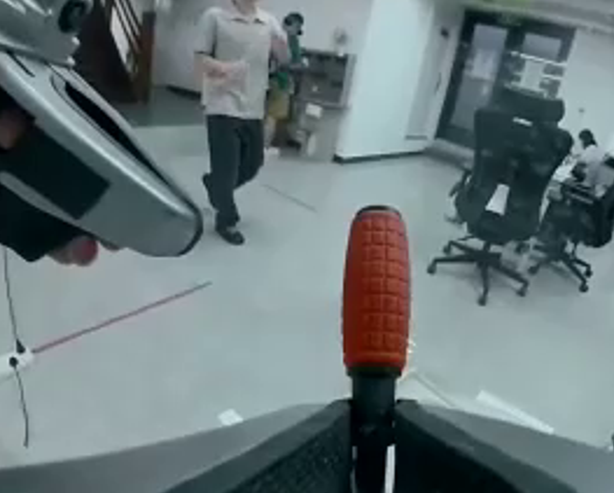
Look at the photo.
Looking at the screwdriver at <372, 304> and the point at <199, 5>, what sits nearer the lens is the screwdriver at <372, 304>.
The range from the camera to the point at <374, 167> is 3.88m.
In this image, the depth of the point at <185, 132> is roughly 3.32m.
